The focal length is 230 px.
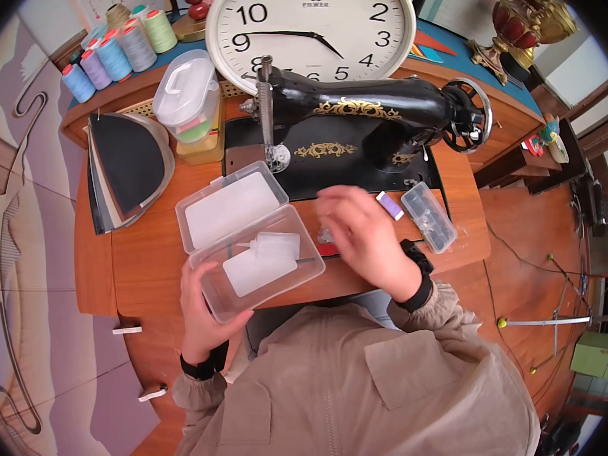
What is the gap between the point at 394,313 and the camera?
12.89 inches

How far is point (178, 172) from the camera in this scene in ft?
1.24

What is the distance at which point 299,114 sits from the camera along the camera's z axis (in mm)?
273

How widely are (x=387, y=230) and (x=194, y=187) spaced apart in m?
0.32

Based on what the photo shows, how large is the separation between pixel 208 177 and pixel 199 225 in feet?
0.30

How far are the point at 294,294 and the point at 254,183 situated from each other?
0.19 m

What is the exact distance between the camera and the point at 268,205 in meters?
0.35

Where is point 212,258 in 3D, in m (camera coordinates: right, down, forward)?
(-0.146, 0.048, 0.354)

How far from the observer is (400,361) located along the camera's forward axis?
197 mm

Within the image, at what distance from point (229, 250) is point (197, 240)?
5.8cm

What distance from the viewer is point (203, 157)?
1.159 feet

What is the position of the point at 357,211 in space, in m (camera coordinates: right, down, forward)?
(0.058, -0.018, 0.248)

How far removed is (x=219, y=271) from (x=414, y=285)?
288 mm

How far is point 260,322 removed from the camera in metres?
0.53

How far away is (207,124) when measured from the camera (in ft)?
1.11

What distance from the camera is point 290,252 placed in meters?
0.36

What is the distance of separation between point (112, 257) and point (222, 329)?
26.8 cm

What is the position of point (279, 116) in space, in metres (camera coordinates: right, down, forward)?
(-0.030, -0.140, 0.270)
